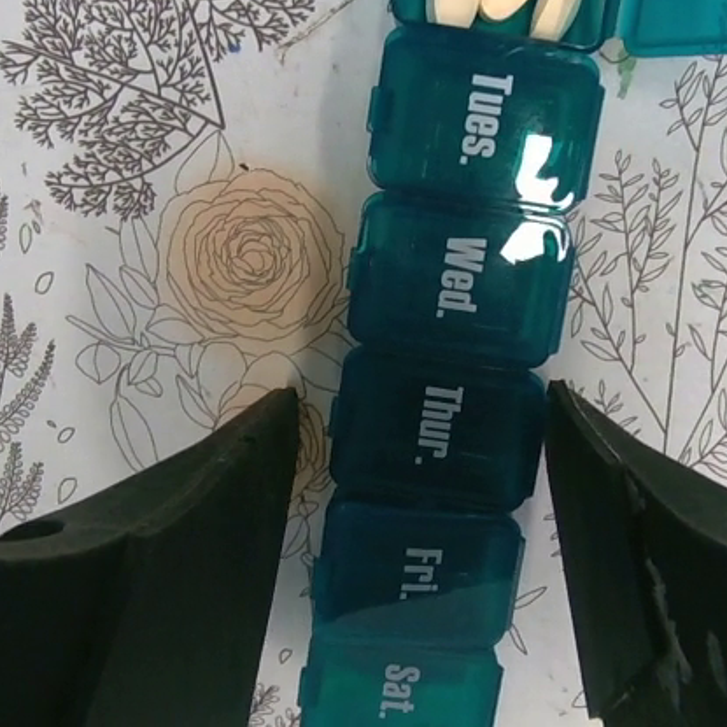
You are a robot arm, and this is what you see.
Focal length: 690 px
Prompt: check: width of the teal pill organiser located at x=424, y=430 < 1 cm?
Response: no

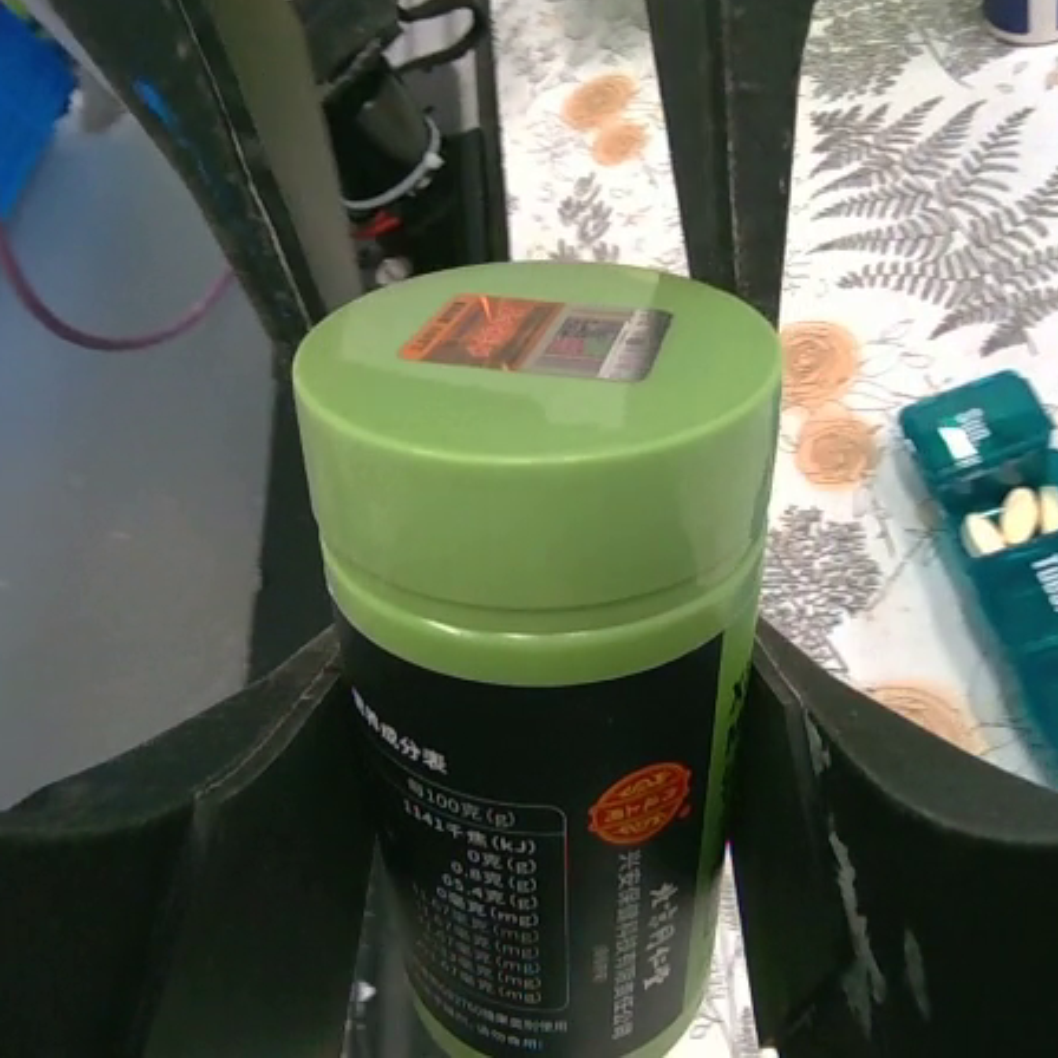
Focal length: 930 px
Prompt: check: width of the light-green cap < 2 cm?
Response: no

